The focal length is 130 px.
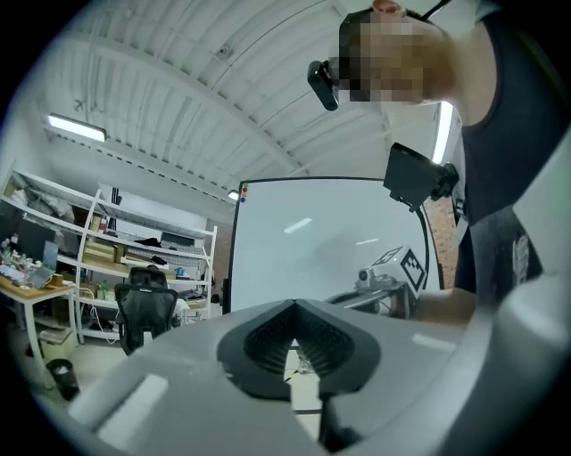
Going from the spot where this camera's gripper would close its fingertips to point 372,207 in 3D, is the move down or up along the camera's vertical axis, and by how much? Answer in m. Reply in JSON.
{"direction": "up", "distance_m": 0.180}

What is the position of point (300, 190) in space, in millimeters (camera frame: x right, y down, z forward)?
(57, -219, 716)

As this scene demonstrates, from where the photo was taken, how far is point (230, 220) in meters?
3.183

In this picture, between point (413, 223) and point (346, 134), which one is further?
point (346, 134)

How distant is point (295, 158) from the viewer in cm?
193.6

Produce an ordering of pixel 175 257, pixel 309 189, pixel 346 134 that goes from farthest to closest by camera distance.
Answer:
1. pixel 175 257
2. pixel 346 134
3. pixel 309 189

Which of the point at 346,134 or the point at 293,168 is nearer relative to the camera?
the point at 346,134

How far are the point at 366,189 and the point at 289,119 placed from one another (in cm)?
131.2

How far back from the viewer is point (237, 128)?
123.0cm

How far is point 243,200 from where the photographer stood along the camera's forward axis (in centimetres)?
71.1

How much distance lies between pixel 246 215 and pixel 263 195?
0.467 ft

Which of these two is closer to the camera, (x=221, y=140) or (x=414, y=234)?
(x=414, y=234)

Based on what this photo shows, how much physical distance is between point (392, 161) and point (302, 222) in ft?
1.555

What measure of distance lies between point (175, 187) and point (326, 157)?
277.3 cm

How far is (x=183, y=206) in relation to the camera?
2362 millimetres

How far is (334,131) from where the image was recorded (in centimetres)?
145.8

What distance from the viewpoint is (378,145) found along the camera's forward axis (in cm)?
158.2

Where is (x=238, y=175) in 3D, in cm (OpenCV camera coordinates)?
(-90.1, -95.7, 219.1)

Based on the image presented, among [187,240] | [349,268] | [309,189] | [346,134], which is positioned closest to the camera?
[349,268]

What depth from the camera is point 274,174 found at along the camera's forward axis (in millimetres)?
2211

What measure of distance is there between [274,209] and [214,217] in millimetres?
2808

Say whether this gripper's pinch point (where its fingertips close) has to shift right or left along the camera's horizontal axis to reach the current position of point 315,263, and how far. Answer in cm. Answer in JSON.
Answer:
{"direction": "right", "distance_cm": 10.8}

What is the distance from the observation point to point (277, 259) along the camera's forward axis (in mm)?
610

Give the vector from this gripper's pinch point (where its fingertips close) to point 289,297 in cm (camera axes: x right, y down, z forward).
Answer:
(-1.0, 24.4, 44.8)

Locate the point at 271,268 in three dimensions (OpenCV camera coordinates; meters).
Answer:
(-0.083, 0.177, 0.599)

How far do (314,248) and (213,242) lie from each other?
6.681 feet

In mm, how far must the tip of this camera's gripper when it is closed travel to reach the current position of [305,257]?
507
